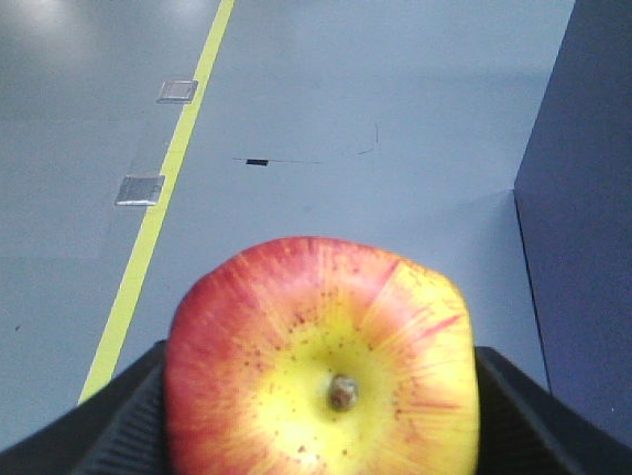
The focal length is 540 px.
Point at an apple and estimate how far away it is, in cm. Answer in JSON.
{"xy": [323, 391], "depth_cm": 10.8}
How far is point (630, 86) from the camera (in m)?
0.807
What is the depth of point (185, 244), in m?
1.418
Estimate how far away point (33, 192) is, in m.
1.558
